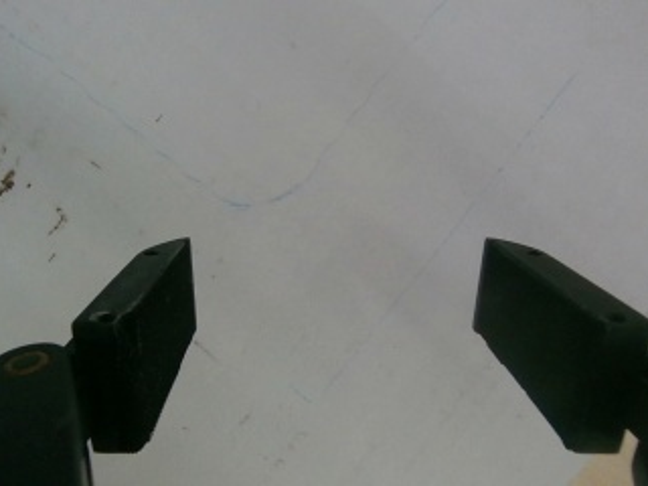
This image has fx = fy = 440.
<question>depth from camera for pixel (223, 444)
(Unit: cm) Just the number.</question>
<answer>21.7</answer>
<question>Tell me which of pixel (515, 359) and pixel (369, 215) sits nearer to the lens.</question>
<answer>pixel (515, 359)</answer>
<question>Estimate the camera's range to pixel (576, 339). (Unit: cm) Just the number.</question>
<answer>7.6</answer>
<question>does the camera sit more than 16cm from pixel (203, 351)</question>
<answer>Yep.</answer>
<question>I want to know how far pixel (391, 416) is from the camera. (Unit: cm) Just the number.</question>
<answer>21.8</answer>
